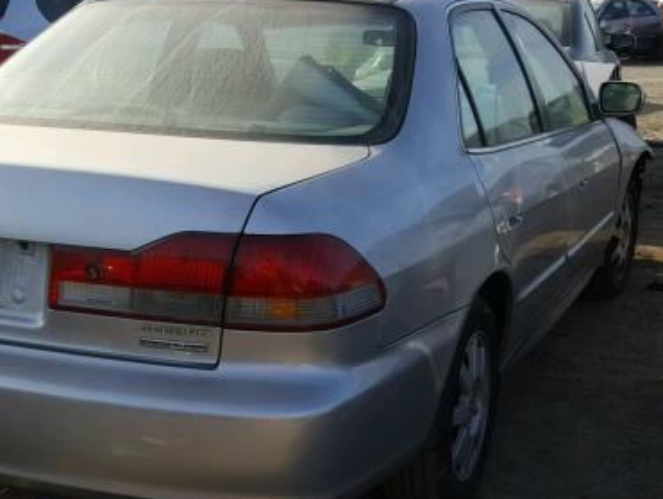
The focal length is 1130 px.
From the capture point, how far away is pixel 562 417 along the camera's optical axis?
455 centimetres

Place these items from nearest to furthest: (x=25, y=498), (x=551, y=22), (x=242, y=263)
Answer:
1. (x=242, y=263)
2. (x=25, y=498)
3. (x=551, y=22)

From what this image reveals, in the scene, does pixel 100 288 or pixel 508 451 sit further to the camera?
pixel 508 451

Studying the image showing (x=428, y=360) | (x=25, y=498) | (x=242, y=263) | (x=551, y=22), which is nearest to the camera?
(x=242, y=263)

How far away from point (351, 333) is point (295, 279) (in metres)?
0.21

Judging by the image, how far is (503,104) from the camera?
404 centimetres

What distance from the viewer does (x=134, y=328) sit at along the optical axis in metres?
2.60

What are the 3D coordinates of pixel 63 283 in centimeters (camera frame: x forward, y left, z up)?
(263, 63, -8)

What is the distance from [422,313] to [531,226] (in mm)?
1130

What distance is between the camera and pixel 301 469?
2592mm

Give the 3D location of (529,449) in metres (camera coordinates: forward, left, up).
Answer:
(4.22, -0.73, -0.74)

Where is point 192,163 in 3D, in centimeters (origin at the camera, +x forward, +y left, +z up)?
(284, 35, 22)

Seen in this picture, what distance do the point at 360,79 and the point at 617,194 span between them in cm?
266

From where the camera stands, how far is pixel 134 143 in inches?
120

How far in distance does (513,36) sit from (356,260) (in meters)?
2.10

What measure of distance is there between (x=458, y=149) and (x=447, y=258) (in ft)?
1.37

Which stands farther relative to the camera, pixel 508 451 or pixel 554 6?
pixel 554 6

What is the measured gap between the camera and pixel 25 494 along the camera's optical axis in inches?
145

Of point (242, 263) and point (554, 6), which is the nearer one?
point (242, 263)

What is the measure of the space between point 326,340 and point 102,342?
525 mm

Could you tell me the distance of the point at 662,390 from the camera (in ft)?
16.1

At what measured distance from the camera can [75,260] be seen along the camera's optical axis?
103 inches

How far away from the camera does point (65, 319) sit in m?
2.64
